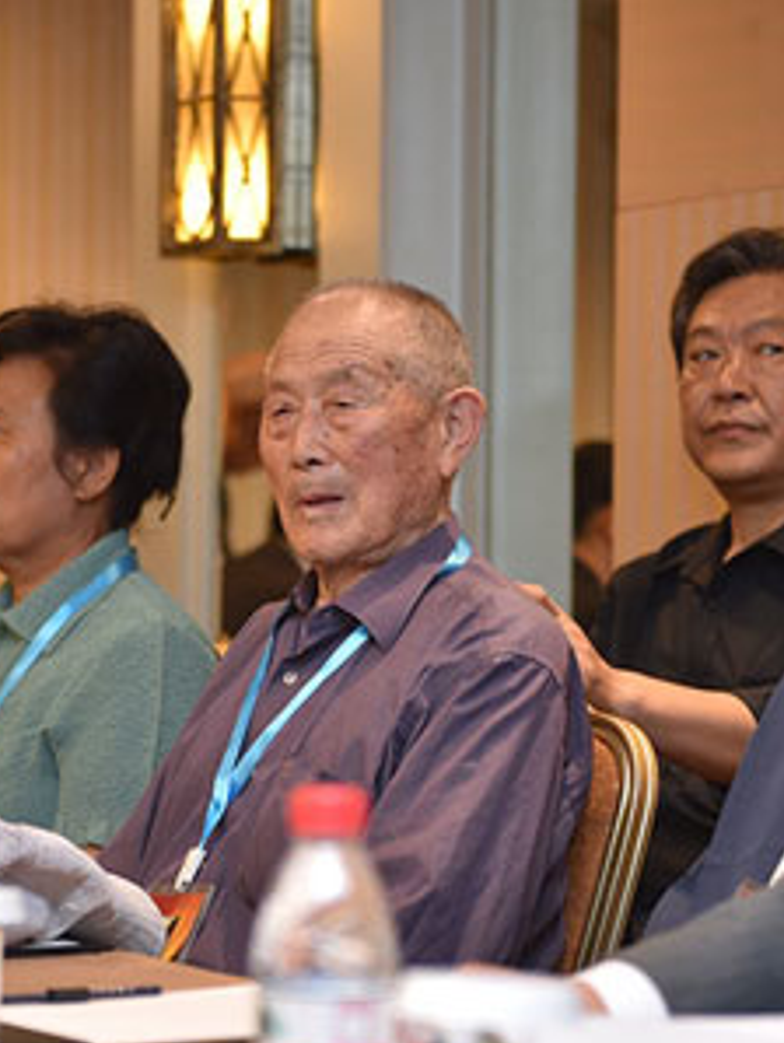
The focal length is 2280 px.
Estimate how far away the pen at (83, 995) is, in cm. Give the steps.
Edge pixels: (1, 999), (162, 988)
True size parallel to the image plane ≈ 13.8 cm
Size in the image = √((162 − 1)² + (999 − 988)²) = 161 px
Depth = focal length × true size / size in the image = 2280 × 13.8 / 161 = 195.4 cm
